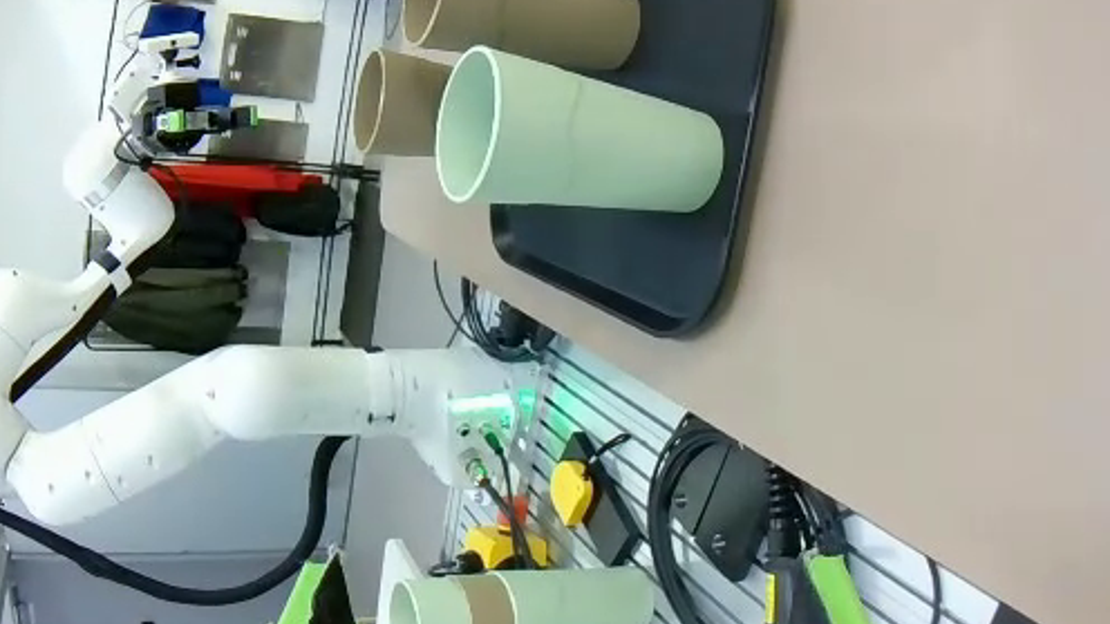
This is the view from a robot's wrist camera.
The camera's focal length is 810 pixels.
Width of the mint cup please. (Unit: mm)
Around 75 mm, I'd say.
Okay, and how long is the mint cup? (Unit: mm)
174 mm or so.
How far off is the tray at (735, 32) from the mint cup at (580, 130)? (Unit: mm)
Around 135 mm, point to point.
